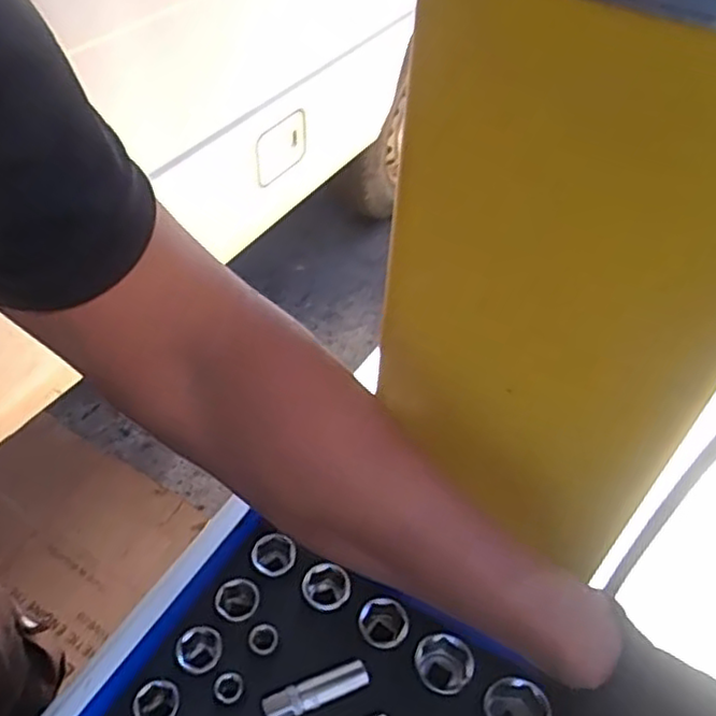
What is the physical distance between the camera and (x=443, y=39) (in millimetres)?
329

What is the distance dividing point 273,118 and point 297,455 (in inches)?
50.11

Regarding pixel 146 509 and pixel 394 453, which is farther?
pixel 146 509

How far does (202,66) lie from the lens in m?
1.559

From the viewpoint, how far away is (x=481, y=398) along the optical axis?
0.434m

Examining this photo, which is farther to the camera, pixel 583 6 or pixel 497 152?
pixel 497 152

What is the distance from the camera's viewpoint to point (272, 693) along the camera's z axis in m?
0.419

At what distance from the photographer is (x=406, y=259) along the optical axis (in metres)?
0.434

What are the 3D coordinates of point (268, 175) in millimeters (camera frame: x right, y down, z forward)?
(-193, -391, 1478)

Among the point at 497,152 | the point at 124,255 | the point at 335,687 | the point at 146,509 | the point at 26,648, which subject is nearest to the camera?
the point at 124,255

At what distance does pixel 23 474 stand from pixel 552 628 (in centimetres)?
141.9

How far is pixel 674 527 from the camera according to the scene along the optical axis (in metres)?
2.491

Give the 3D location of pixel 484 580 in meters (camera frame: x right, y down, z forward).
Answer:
(0.060, 0.106, 0.328)

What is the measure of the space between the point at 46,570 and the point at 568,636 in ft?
4.266

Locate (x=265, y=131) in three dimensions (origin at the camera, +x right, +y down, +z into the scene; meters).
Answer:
(-0.196, -0.476, 1.448)

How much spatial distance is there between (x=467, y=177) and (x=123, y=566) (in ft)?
4.186

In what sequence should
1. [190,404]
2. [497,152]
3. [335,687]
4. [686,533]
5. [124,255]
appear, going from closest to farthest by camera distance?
[124,255] < [190,404] < [497,152] < [335,687] < [686,533]

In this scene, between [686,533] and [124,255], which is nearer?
[124,255]

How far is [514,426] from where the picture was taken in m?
0.427

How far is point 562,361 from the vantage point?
1.296 feet

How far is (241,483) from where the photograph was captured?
33.0cm

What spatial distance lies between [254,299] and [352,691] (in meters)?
0.260

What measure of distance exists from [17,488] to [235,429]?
1354mm
